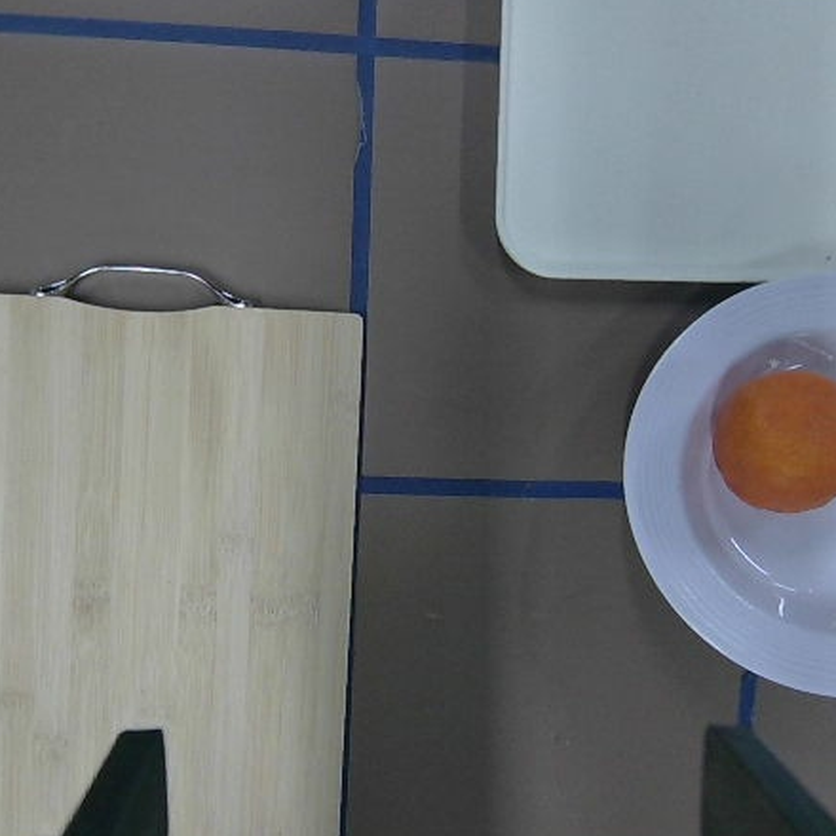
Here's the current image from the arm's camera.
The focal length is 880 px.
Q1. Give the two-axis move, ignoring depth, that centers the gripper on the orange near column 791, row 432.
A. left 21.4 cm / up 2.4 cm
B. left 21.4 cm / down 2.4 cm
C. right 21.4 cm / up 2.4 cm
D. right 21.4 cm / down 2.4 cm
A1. C

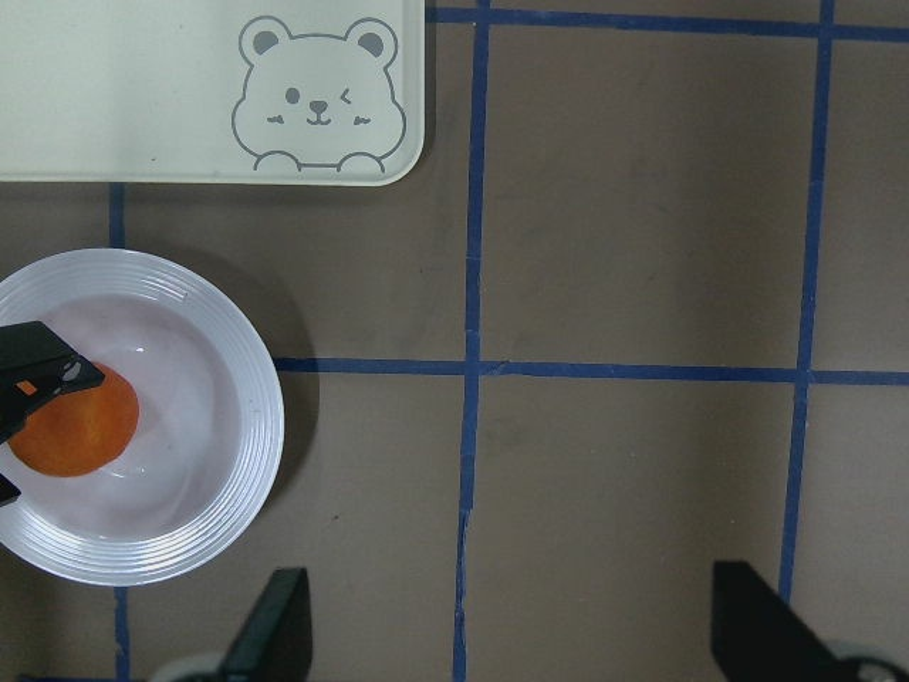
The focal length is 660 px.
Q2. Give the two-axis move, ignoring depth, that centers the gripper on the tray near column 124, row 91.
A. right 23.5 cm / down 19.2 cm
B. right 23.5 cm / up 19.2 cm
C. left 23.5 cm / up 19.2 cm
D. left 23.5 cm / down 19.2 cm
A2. C

